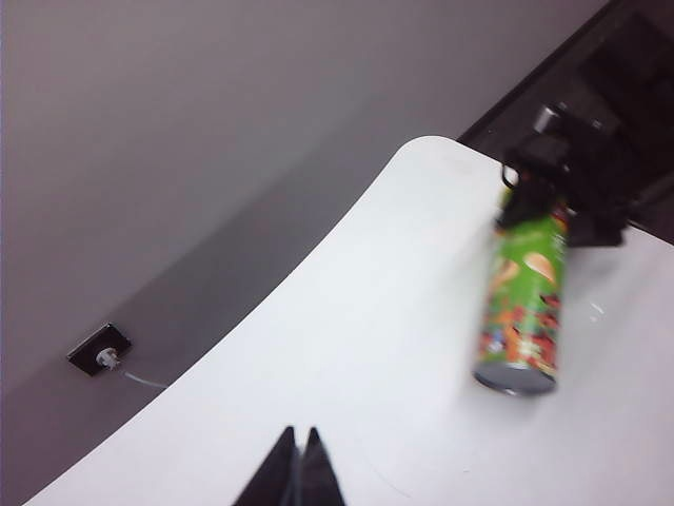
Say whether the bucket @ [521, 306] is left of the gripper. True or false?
False
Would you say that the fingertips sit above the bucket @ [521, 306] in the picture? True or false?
False
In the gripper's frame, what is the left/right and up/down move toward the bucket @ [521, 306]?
Right 15.8 cm, down 16.1 cm
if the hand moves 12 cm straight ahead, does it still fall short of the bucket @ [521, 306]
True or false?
True
